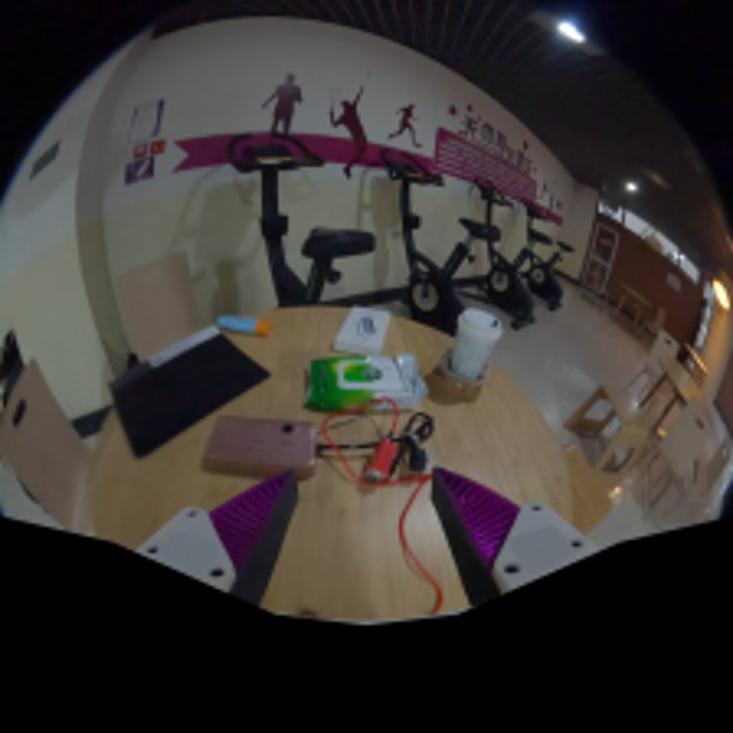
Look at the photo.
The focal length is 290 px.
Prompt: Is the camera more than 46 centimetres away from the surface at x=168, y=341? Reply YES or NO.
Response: YES

